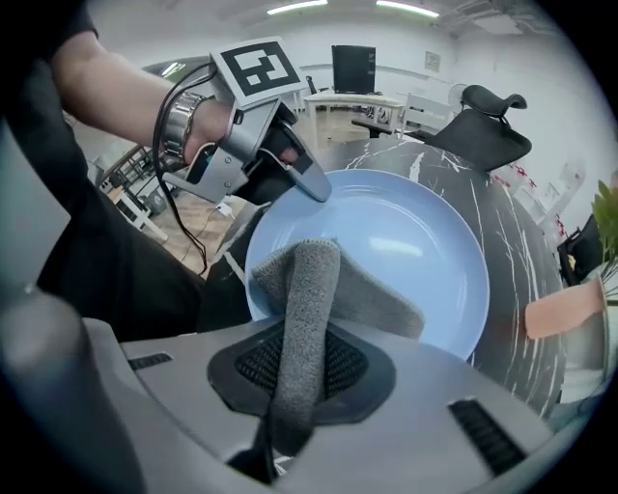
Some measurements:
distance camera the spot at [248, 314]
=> 13.5 cm
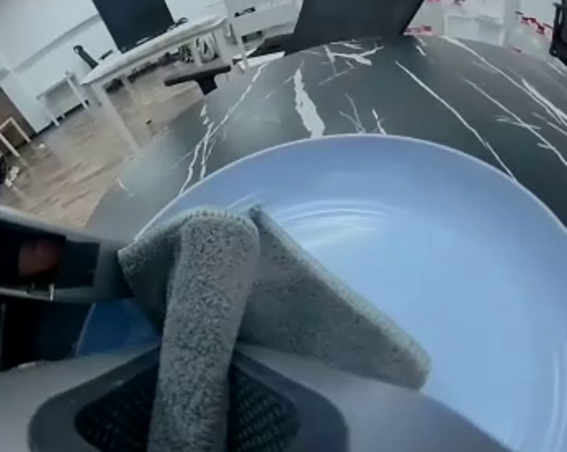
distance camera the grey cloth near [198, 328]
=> 7.7 cm
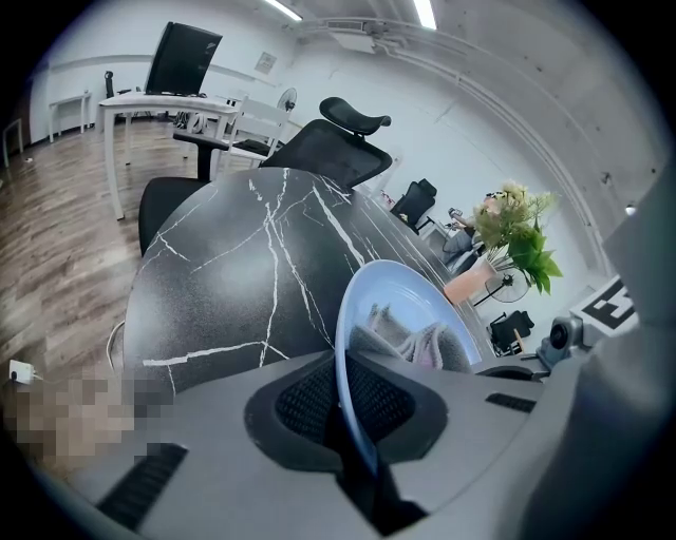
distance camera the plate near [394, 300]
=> 18.6 cm
